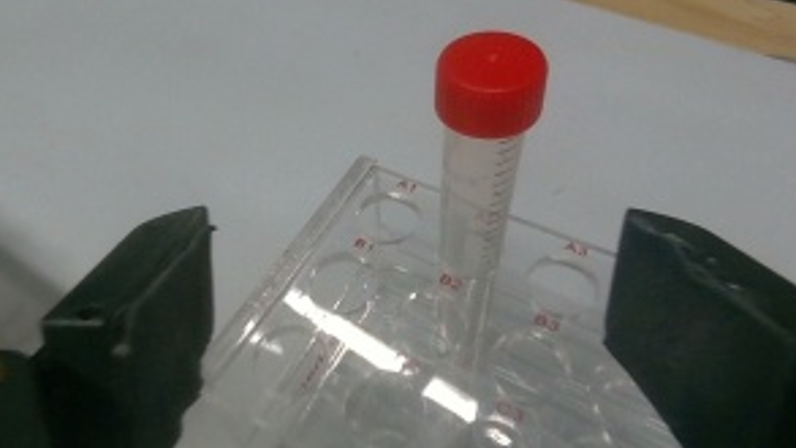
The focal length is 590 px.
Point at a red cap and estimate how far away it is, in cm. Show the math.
Position in the image: (490, 63)
Edge pixels: (436, 85), (544, 85)
Apparent size = 544 − 436 = 108 px
True size ≈ 2.0 cm
Depth = focal length × true size / apparent size = 590 × 2.0 / 108 = 10.9 cm
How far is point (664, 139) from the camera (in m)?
0.27
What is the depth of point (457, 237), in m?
0.14
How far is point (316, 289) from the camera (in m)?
0.15
